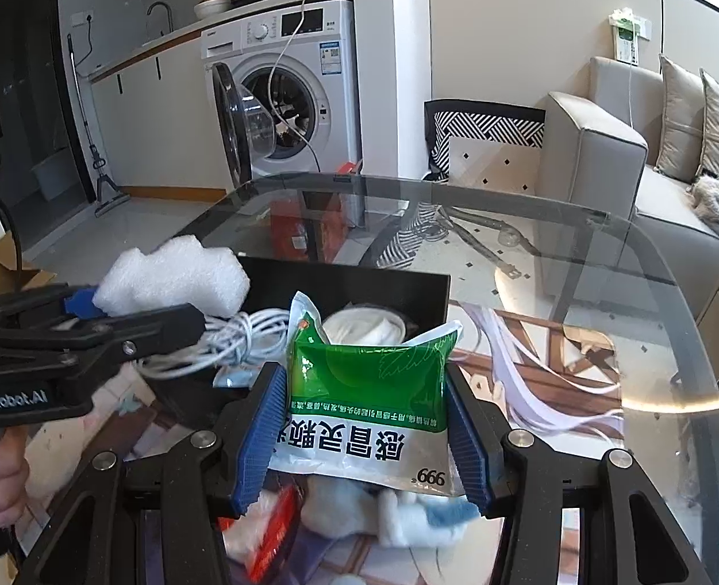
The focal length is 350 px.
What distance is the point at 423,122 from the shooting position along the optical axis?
1328mm

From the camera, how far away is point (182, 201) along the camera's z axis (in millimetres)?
1724

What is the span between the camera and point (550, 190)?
3.351 ft

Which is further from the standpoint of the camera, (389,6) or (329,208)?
(389,6)

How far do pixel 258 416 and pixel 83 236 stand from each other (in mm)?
2152

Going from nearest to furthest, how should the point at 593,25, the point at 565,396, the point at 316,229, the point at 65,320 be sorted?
the point at 65,320, the point at 565,396, the point at 316,229, the point at 593,25

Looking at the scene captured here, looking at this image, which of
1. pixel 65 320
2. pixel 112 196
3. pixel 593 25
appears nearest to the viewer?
pixel 65 320

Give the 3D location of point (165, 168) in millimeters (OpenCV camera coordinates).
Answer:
(-1060, -667, 1625)

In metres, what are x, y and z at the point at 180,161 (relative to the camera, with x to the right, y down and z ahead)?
(-0.922, -0.669, 1.557)

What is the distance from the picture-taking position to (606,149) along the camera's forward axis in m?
0.609

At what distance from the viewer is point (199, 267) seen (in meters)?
0.143

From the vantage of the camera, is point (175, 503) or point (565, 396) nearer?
point (175, 503)

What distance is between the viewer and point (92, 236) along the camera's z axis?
1.522 m

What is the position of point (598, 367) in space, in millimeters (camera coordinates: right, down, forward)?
(195, 63, 236)

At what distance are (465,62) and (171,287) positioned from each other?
5.101ft

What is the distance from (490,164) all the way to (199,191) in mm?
1443

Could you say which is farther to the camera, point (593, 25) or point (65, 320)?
point (593, 25)

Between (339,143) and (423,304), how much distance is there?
0.995 metres

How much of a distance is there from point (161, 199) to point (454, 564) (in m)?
2.145

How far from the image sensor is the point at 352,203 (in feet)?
1.749

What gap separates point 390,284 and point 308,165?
1047mm

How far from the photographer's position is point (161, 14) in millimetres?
1439

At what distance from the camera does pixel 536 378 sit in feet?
0.783
